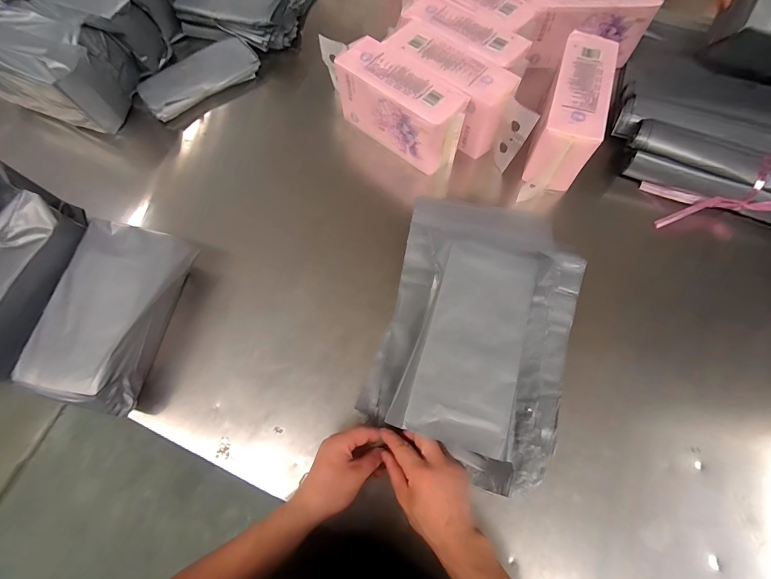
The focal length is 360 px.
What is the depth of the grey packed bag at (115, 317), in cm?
55.1
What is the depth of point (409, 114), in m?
0.629
